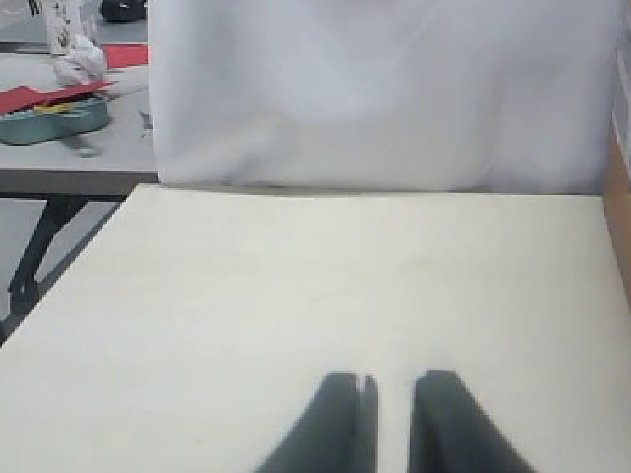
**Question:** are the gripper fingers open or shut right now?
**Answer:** open, with a gap between

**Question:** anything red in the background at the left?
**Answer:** Yes, there are flat red pieces back there.

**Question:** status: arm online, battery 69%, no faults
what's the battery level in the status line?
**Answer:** 69%

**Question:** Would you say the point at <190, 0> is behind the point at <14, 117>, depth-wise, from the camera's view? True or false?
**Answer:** False.

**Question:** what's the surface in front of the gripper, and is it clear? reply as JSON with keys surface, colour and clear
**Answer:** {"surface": "tabletop", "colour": "off-white", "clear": true}

